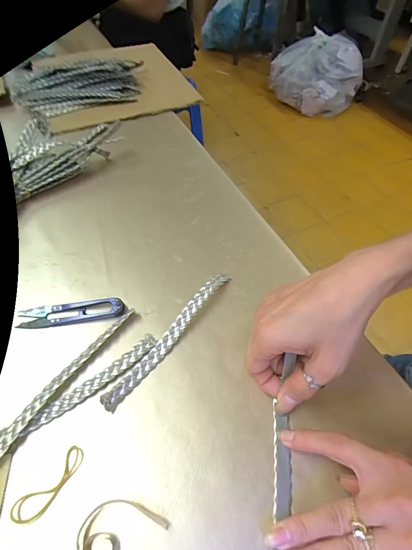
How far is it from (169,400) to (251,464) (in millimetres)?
80

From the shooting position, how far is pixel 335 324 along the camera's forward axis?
8.75 inches

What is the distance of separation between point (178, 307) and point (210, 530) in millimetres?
178

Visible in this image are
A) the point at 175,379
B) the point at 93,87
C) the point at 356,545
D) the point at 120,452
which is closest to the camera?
the point at 356,545

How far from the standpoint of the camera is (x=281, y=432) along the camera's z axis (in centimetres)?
25.1

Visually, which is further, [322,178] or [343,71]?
[343,71]

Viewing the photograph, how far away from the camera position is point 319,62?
73.49 inches

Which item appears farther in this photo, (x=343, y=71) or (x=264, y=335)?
(x=343, y=71)

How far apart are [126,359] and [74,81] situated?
490 millimetres

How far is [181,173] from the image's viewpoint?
44.1cm

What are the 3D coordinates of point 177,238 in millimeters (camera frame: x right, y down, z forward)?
(-33, -41, 371)

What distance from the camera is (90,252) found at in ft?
1.177

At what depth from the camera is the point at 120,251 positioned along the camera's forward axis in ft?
1.187

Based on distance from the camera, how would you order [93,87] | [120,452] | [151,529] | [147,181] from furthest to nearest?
1. [93,87]
2. [147,181]
3. [120,452]
4. [151,529]

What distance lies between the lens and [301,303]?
9.23 inches

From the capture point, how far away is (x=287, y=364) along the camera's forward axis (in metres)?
0.262

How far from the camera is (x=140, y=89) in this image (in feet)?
1.880

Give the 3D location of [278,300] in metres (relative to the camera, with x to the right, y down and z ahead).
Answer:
(0.057, 0.021, 0.255)

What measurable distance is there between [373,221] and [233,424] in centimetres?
149.8

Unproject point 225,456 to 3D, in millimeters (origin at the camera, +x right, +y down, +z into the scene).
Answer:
(15, 139, 247)

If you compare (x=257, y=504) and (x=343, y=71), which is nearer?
(x=257, y=504)

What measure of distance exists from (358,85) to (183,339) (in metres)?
2.178

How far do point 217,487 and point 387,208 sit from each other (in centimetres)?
161.6
